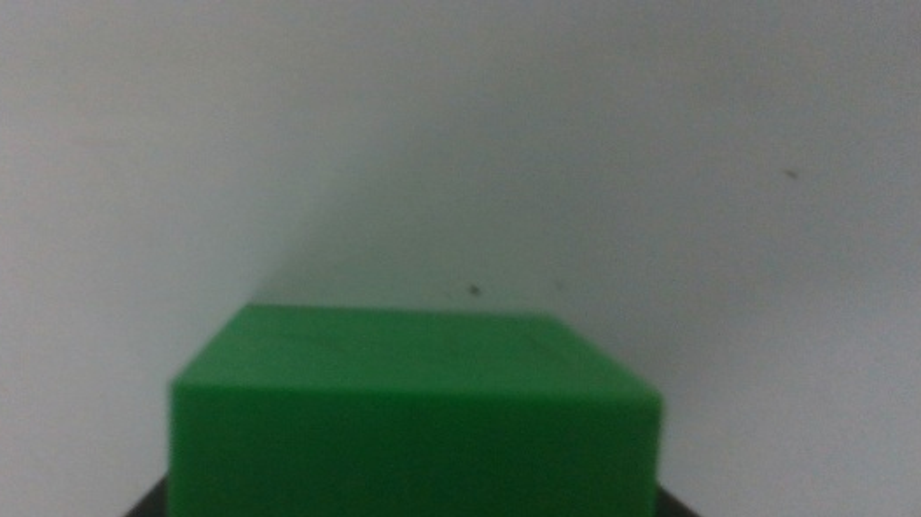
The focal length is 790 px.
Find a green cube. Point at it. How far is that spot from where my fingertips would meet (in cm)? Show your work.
Where the fingertips would meet: pixel (398, 508), depth ≈ 11.9 cm
Green cube: pixel (413, 479), depth ≈ 8.9 cm
Forward = object depth − fingertip depth = 8.9 − 11.9 = -3.0 cm
Right of the fingertips ≈ 0.1 cm
Down from the fingertips ≈ -1.0 cm
Distance = √(forward² + right² + down²) = √((-3.0)² + 0.1² + (-1.0)²) = 3.2 cm
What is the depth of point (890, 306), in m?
0.138
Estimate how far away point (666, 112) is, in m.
0.132
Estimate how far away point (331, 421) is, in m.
0.088
